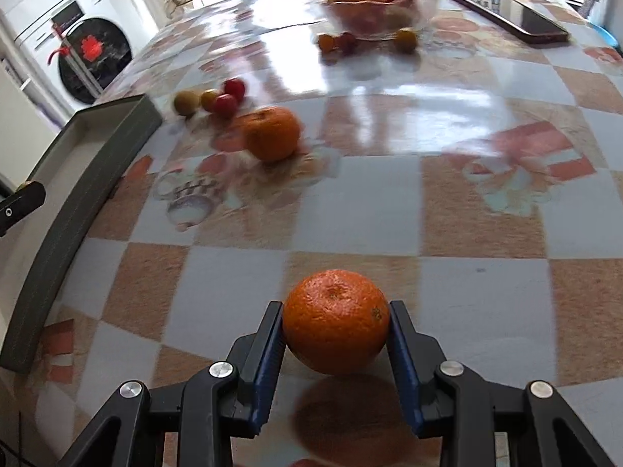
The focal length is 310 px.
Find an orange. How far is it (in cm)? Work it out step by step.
Pixel: (335, 313)
Opposite edges: (282, 321), (388, 321)
Apparent size = 388 − 282 = 106 px
Actual size ≈ 3.6 cm
Depth = focal length × actual size / apparent size = 310 × 3.6 / 106 = 10.5 cm
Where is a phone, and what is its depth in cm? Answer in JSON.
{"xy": [489, 2], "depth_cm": 26.0}
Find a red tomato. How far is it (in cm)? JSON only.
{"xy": [234, 87], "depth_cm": 23.0}
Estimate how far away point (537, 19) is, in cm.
22.6
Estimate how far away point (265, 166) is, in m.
0.193
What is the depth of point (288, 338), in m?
0.101
